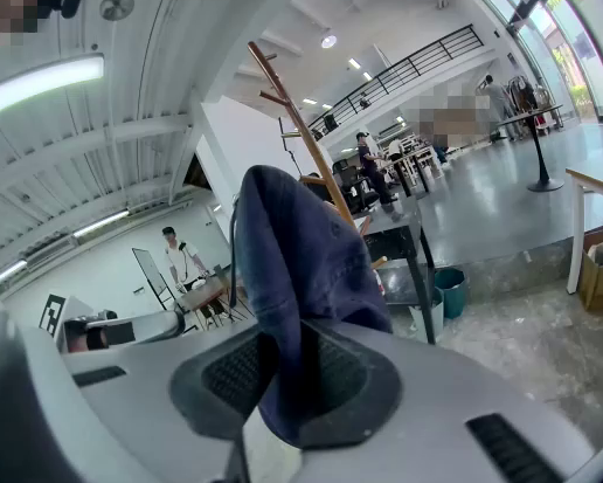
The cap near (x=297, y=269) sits 101 millimetres from the camera.
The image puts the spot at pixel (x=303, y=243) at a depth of 101 millimetres.
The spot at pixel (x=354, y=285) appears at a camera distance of 114 millimetres.
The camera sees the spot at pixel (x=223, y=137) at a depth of 1715 millimetres.
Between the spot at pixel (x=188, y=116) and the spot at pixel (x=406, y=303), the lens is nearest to the spot at pixel (x=406, y=303).
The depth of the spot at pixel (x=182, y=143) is 2122 millimetres.
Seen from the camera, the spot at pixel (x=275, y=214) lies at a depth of 97 millimetres.
